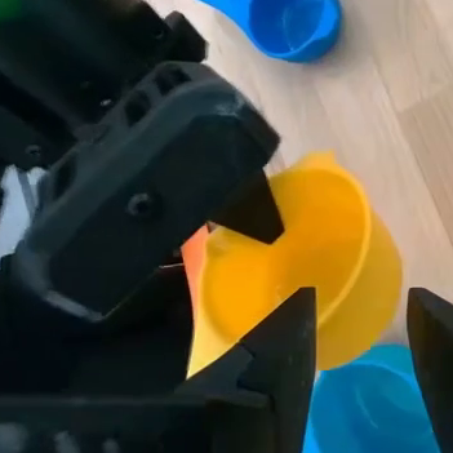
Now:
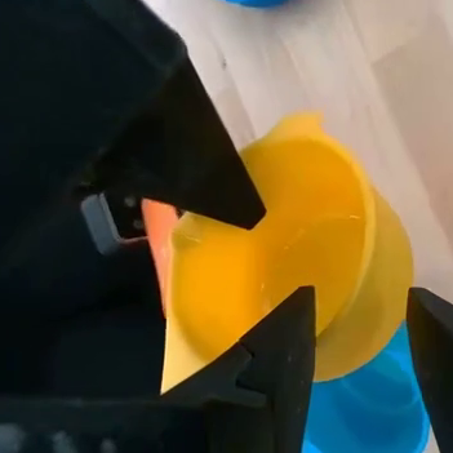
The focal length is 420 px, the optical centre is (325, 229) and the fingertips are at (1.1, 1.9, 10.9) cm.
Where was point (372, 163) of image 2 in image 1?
[396, 201]
